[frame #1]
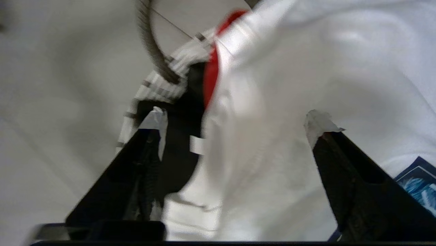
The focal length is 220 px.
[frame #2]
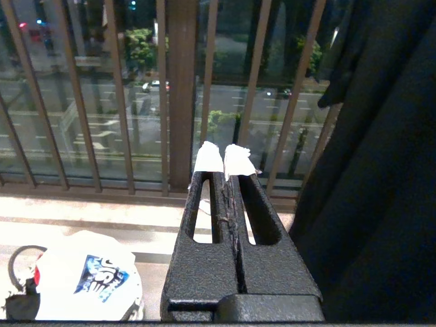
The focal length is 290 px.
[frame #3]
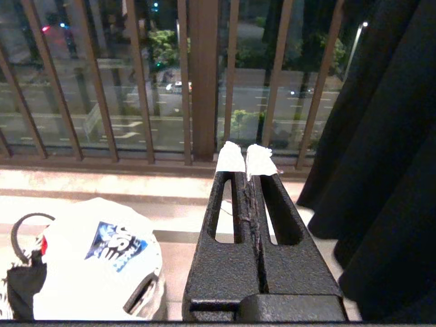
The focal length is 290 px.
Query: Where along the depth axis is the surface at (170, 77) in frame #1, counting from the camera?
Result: Around 25.7 centimetres
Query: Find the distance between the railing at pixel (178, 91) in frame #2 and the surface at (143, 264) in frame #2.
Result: Around 78.8 centimetres
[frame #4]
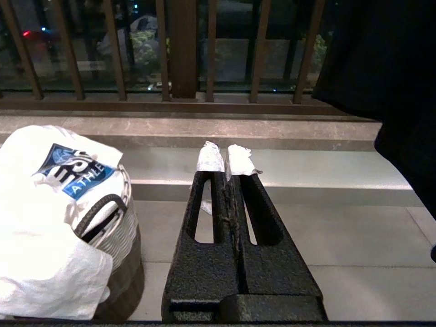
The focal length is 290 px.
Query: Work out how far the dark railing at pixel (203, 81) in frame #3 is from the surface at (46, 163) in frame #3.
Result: Around 64.7 centimetres
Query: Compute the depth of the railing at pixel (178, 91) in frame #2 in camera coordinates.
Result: Around 85.8 centimetres
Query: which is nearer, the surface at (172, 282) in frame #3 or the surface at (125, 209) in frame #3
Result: The surface at (125, 209) in frame #3
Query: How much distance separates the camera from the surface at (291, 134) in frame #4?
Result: Around 86.2 centimetres
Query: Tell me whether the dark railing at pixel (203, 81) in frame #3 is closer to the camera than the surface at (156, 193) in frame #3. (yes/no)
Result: Yes
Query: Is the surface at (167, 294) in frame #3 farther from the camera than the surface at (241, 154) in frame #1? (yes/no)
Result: Yes
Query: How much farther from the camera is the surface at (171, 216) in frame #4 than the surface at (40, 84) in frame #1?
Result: 20.5 centimetres
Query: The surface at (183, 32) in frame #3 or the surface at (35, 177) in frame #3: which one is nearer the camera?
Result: The surface at (183, 32) in frame #3
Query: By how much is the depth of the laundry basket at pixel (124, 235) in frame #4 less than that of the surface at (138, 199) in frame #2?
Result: 56.5 centimetres
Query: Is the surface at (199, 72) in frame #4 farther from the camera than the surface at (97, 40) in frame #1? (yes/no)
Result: Yes
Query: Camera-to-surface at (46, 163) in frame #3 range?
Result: Around 104.7 centimetres
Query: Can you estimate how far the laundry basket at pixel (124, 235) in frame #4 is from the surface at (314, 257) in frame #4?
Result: Around 57.6 centimetres
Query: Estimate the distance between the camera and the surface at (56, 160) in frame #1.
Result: Around 74.7 centimetres
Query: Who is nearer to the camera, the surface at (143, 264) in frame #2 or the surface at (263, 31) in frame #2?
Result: The surface at (263, 31) in frame #2
